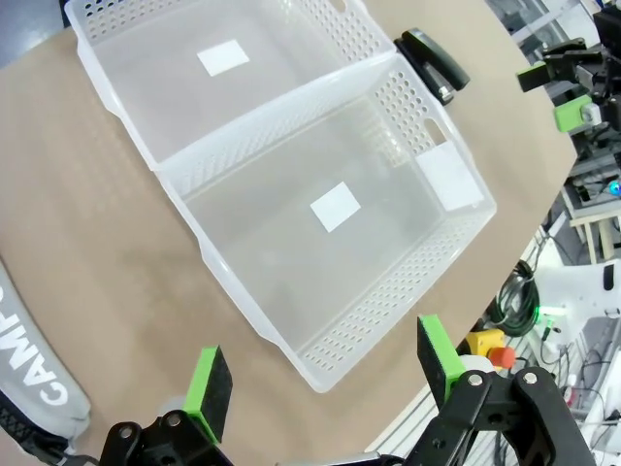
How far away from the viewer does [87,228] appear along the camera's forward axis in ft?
0.915

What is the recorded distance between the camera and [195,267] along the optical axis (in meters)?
0.313

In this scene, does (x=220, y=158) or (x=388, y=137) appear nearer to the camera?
(x=220, y=158)

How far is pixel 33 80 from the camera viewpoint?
265 mm

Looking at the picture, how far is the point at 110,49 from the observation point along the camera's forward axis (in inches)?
11.81

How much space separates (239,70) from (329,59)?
117 millimetres

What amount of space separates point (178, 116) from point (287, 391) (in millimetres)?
296

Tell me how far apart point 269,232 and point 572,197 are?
101.18 inches

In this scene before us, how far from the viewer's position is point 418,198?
16.44 inches

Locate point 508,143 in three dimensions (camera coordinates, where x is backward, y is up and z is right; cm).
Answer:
(-51.6, 15.9, 33.2)

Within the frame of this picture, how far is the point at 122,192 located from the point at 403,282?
28.9cm

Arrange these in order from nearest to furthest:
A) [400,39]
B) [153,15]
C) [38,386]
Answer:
[38,386]
[153,15]
[400,39]

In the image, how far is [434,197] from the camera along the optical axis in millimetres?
427

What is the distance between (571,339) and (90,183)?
89.5 centimetres

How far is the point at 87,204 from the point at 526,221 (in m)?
0.602

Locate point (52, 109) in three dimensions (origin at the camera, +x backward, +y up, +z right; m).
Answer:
(-0.274, 0.131, -0.265)

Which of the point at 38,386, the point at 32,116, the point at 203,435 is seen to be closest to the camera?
the point at 203,435

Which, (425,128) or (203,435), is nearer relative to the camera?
(203,435)

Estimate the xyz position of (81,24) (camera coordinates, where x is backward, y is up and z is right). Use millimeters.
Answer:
(-251, 212, -229)

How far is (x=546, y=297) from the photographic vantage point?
61.2 centimetres

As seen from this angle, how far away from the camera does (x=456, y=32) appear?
1.698 ft

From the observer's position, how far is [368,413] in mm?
355

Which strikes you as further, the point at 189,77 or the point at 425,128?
the point at 425,128
